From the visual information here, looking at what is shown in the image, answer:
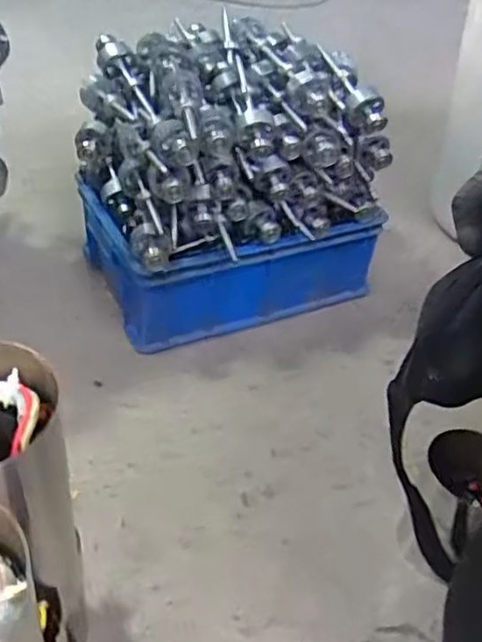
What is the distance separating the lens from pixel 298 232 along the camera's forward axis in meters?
0.938

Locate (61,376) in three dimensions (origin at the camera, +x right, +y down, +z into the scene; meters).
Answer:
(-0.240, 0.073, 0.904)

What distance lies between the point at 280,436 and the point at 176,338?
0.681ft

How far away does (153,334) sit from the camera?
933 millimetres

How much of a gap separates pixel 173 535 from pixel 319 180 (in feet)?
1.628

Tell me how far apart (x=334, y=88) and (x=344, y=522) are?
1.836 ft

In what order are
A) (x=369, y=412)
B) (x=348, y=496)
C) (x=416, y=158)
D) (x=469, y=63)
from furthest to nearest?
(x=416, y=158) → (x=469, y=63) → (x=369, y=412) → (x=348, y=496)

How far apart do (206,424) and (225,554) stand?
17.9 cm

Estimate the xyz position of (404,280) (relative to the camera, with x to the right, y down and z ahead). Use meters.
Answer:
(0.278, -0.070, 1.154)

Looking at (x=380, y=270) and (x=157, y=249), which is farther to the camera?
(x=380, y=270)

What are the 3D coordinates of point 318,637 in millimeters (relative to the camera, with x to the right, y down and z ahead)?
(73, 297, 672)

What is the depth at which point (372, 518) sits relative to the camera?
780mm

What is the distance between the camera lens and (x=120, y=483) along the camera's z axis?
779 mm

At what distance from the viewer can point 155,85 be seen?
0.931m

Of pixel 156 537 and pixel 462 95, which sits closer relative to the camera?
pixel 156 537

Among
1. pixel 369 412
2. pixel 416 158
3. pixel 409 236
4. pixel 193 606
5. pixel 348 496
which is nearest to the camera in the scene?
pixel 193 606

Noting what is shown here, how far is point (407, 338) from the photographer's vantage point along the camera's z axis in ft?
3.306

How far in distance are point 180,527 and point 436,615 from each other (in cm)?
26.9

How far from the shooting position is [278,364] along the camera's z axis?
0.955 m

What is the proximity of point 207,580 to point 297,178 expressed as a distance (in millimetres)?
511

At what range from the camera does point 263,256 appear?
931 mm

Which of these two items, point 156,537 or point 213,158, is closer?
point 156,537

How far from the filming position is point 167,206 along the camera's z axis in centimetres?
87.7
